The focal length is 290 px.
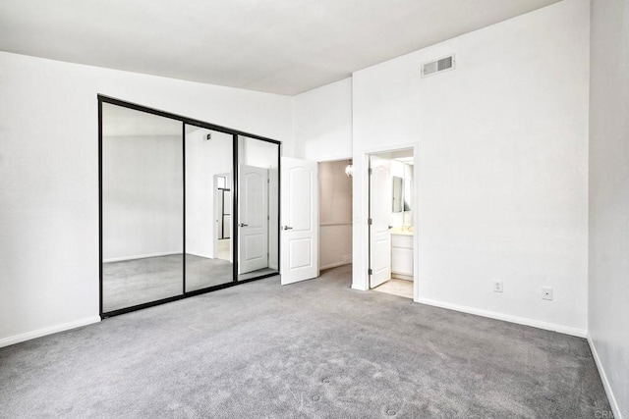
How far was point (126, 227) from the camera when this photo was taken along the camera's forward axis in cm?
387

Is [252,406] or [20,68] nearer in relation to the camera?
[252,406]

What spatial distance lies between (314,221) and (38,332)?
12.1 feet

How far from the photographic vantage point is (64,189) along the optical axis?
305 centimetres

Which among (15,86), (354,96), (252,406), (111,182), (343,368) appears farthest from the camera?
(354,96)

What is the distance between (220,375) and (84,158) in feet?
8.93

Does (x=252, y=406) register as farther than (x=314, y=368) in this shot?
No

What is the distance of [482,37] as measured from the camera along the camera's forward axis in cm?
334

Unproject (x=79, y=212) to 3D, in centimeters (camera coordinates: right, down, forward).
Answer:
(-252, 3, 314)

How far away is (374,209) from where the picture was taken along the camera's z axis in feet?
14.9

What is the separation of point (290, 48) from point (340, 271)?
3.96 m

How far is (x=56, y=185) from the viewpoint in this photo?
3004mm

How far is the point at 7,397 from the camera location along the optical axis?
196cm

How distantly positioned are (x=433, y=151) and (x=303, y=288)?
8.94ft

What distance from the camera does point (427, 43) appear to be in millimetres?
3625

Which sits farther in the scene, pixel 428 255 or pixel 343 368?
pixel 428 255

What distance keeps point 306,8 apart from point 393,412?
3.33m

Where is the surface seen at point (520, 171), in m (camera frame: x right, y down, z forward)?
(2.20, -0.41, 3.13)

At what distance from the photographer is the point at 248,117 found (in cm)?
485

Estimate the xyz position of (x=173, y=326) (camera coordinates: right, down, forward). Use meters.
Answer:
(-1.51, 1.25, 3.14)

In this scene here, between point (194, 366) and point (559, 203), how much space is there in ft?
12.1

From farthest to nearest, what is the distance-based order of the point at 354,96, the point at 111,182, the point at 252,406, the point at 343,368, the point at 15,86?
1. the point at 354,96
2. the point at 111,182
3. the point at 15,86
4. the point at 343,368
5. the point at 252,406

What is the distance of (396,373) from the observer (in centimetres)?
222
